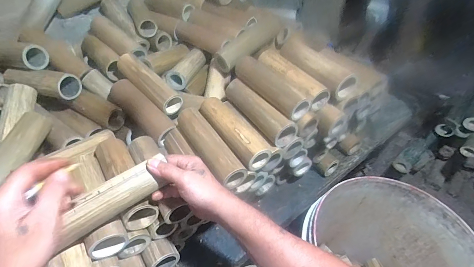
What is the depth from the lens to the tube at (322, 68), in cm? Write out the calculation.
Edge pixels: (287, 40), (351, 92)
Actual size across the view ≈ 17.3 cm
Apparent size = √((351 - 287)² + (92 - 40)²) = 82 px
Focal length ≈ 270 px
Depth = focal length · actual size / apparent size = 270 · 17.3 / 82 = 57.0 cm
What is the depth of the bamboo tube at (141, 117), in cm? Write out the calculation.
Edge pixels: (113, 84), (166, 133)
Actual size across the view ≈ 15.6 cm
Apparent size = √((166 - 113)² + (133 - 84)²) = 72 px
Depth = focal length · actual size / apparent size = 270 · 15.6 / 72 = 58.5 cm
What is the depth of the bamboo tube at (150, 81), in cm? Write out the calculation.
Edge pixels: (119, 56), (179, 110)
Actual size across the view ≈ 17.6 cm
Apparent size = √((179 - 119)² + (110 - 56)²) = 81 px
Depth = focal length · actual size / apparent size = 270 · 17.6 / 81 = 58.7 cm
